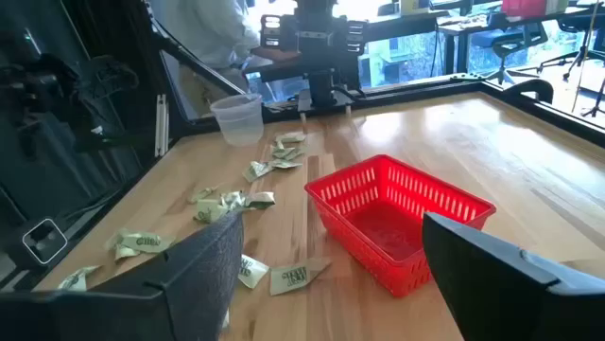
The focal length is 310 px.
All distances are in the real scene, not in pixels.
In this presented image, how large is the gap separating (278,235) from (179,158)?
1.199 ft

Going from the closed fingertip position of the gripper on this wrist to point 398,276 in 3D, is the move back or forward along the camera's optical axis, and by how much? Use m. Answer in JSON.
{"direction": "forward", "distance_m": 0.125}

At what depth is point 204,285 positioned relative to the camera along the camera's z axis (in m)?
0.075

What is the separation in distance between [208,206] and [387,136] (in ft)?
1.103

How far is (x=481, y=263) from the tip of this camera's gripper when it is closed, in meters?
0.047

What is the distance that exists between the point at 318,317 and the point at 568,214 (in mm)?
280

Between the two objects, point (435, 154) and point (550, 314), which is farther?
point (435, 154)

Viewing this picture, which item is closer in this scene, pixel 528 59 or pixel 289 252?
pixel 289 252

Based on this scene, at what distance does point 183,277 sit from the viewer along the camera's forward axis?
2.57 inches

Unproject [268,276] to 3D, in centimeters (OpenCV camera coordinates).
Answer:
(-3.8, 10.3, 30.4)

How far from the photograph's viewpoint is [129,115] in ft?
2.429

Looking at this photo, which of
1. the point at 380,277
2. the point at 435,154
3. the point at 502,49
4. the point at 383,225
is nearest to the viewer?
the point at 380,277

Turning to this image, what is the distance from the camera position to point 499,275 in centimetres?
6.9

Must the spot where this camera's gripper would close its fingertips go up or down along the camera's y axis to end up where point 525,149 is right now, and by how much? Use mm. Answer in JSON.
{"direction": "up", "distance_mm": 52}

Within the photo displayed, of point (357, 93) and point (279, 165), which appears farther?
point (357, 93)

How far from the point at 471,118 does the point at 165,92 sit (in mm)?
648

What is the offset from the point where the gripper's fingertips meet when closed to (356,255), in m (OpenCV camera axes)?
(0.038, 0.063, 0.190)

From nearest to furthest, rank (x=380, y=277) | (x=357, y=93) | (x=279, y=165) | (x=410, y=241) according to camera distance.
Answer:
(x=380, y=277) < (x=410, y=241) < (x=279, y=165) < (x=357, y=93)

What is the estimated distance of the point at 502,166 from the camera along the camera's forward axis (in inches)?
16.34

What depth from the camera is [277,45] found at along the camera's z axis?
1.749 ft

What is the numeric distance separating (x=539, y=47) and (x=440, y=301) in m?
3.901

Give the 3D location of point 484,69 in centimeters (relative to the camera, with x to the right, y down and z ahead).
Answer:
(185.4, -107.0, 316.8)

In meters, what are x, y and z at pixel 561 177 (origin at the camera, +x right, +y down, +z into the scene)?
(0.311, 0.007, 0.371)

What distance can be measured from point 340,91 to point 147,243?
1.764ft

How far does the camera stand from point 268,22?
52.4 cm

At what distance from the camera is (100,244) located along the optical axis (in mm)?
394

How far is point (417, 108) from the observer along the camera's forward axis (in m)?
0.674
